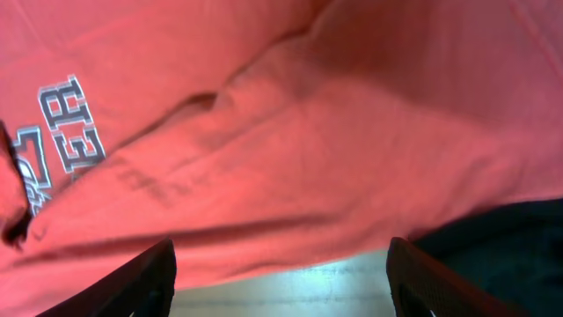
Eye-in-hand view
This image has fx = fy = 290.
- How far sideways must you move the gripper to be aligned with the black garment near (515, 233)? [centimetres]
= 13.2 to the right
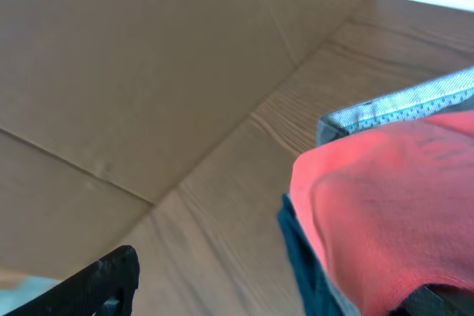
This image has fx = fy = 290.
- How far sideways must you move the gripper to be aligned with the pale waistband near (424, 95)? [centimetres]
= 18.3 to the right
